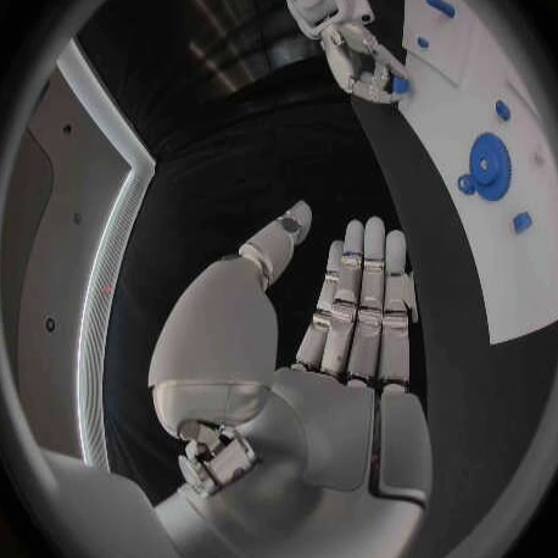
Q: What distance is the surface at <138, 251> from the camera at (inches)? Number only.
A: 33
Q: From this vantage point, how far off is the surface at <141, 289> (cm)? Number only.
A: 73
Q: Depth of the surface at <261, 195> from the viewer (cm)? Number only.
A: 75
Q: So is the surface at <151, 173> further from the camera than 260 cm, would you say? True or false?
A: False.
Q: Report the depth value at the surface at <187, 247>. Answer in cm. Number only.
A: 75
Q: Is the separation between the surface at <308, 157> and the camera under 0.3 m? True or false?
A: False.
